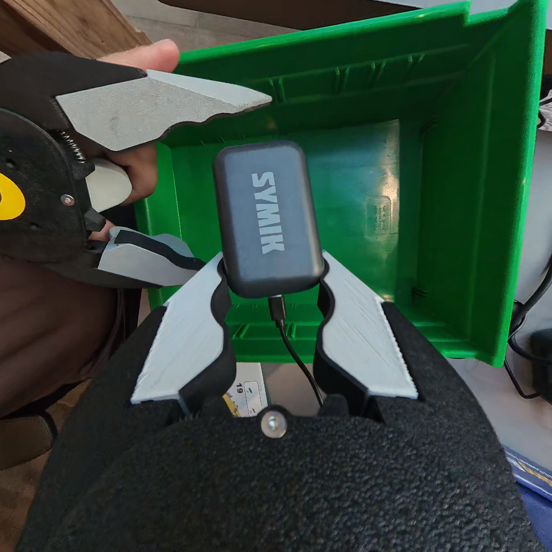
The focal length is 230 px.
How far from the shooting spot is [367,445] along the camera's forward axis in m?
0.05

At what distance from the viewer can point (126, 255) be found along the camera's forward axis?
5.88 inches

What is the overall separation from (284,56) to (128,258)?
0.16 meters

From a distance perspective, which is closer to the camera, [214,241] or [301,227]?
[301,227]

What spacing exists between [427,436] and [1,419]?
24.73 inches

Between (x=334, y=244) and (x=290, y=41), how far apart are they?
164mm

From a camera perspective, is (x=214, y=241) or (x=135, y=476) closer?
(x=135, y=476)

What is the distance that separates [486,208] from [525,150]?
1.43 inches

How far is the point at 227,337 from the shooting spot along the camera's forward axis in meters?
0.08

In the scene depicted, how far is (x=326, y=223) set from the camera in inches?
9.80

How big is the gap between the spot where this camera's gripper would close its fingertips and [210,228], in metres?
0.14

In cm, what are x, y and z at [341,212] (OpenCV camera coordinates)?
(6.9, -6.8, 24.5)

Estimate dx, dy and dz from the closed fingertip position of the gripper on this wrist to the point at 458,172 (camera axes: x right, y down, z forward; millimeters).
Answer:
(142, -66, 27)

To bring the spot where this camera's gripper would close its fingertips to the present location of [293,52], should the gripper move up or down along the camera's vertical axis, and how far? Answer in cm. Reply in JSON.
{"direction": "up", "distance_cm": 12.5}

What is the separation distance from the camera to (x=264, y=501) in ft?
0.14

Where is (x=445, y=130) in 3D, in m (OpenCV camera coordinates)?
(0.141, -0.121, 0.193)

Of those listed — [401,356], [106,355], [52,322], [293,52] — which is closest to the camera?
[401,356]

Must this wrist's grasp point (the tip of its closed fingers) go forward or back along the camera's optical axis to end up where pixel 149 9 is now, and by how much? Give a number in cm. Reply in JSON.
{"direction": "forward", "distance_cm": 70.3}

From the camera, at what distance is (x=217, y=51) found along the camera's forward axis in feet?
0.47

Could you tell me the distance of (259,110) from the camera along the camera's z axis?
0.651 ft

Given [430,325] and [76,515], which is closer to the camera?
[76,515]

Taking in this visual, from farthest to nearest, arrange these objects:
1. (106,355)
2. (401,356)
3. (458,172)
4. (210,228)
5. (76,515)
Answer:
(106,355)
(210,228)
(458,172)
(401,356)
(76,515)

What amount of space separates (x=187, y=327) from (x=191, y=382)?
0.02 metres

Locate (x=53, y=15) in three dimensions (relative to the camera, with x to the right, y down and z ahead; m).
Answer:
(-0.399, -0.468, 0.416)

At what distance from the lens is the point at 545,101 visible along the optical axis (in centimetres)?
20.5

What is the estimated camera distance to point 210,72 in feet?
0.51

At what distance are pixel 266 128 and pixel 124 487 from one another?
262mm
